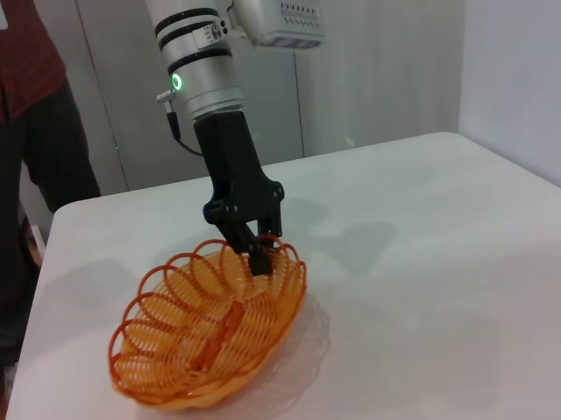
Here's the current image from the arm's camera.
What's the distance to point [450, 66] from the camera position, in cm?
109.0
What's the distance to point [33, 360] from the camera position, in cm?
44.7
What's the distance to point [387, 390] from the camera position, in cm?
39.4
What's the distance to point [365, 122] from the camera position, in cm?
156.4
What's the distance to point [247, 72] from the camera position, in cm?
197.8
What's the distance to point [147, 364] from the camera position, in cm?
40.3
